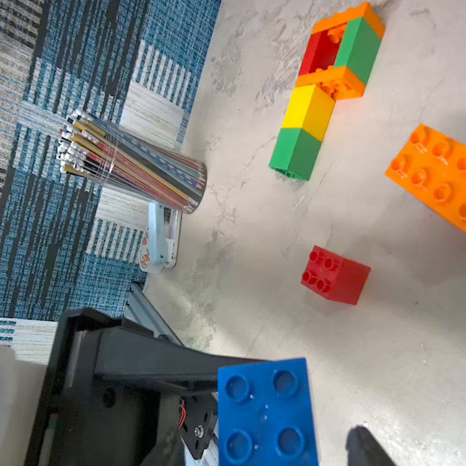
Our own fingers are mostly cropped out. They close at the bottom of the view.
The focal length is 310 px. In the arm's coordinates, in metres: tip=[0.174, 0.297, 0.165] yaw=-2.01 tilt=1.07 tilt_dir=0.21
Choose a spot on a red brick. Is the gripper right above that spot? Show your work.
Red brick: pixel (337, 275)
Going straight down, the gripper lands at: (288, 446)
Error right in the image ≈ -0.052 m, ignoring height (the point only appears right of the landing spot because of the viewpoint)
Error up in the image ≈ 0.089 m
Image right, in the arm's axes = (cos(yaw), sin(yaw)) = (cos(-2.01), sin(-2.01)) = (-0.425, -0.905)
Image up, in the arm's axes = (-sin(yaw), cos(yaw)) = (0.905, -0.425)
Move = error right × image right + error up × image up = -0.052 × (-0.425, -0.905) + 0.089 × (0.905, -0.425) = (0.103, 0.009) m
New position = tip + move = (0.174, 0.297) + (0.103, 0.009) = (0.277, 0.306) m
Length of the move = √(0.103² + 0.009²) = 0.103 m
Lined up (within 0.02 m)? 0.103 ≥ 0.02, so no
